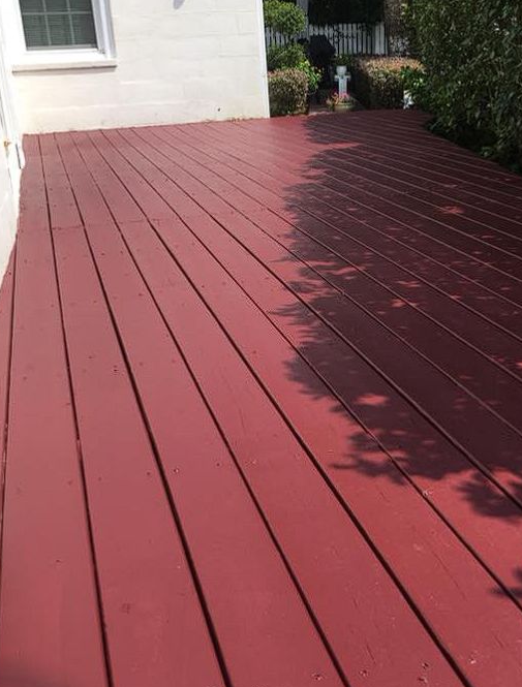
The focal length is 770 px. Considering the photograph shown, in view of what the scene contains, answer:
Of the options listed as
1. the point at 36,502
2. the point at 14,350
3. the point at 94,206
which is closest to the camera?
the point at 36,502

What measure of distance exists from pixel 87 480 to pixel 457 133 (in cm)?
655

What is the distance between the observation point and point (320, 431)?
2397 mm

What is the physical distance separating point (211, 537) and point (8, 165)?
3877mm

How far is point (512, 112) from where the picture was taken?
559 centimetres

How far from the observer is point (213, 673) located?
5.04 ft

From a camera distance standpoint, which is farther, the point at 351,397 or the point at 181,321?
the point at 181,321

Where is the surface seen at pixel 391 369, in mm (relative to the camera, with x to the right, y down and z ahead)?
(469, 93, 2775)

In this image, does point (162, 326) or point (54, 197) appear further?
point (54, 197)

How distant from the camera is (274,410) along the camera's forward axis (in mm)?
2532

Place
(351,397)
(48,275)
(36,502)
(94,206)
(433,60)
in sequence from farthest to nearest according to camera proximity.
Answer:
(433,60) > (94,206) > (48,275) > (351,397) > (36,502)

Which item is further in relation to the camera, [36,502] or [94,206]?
[94,206]

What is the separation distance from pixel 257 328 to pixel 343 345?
0.39m

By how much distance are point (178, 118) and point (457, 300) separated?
7026 mm

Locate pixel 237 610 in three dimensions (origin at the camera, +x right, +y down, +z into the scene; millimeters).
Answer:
(-51, 575, 1694)

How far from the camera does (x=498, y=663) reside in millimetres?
1522

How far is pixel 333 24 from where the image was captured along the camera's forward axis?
59.0 ft

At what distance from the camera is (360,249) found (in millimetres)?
4171

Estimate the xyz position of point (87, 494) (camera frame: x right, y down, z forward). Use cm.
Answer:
(-47, 41, 213)

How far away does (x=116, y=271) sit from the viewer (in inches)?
156

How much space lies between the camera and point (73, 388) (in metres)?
2.74

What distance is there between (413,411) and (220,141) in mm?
6168

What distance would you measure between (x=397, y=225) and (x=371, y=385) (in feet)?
7.12
